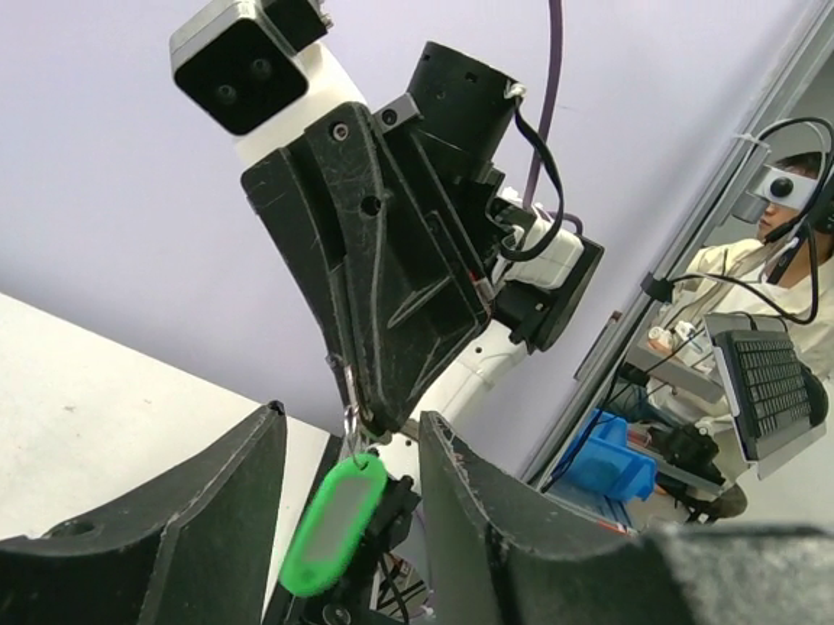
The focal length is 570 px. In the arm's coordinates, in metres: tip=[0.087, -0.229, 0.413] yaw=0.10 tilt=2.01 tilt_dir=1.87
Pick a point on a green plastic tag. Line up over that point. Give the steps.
Green plastic tag: pixel (339, 512)
Where the gripper would land: (326, 466)
Gap right in the image: about 0.007 m
Gap up in the image: about -0.006 m
Image right, in the arm's axes = (cos(yaw), sin(yaw)) = (cos(0.10), sin(0.10)) = (0.995, 0.100)
Image up, in the arm's axes = (-sin(yaw), cos(yaw)) = (-0.100, 0.995)
Move = gap right * image right + gap up * image up = 0.007 * (0.995, 0.100) + (-0.006) * (-0.100, 0.995) = (0.008, -0.005) m
Goal = tip + move = (0.087, -0.229) + (0.008, -0.005) = (0.095, -0.234) m
Distance to move = sqrt(0.008^2 + (-0.005)^2) = 0.009 m
Lined up before the move (within 0.02 m)? 0.009 < 0.02, so yes
